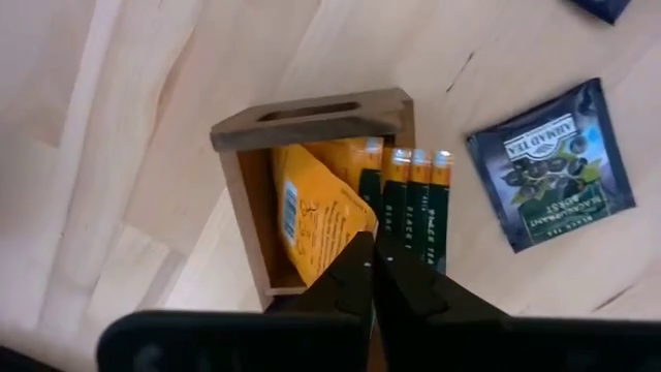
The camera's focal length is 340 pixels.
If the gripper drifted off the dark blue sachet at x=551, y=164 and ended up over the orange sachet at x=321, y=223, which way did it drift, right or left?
left

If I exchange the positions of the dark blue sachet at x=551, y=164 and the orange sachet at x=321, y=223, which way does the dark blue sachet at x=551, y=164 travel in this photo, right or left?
left

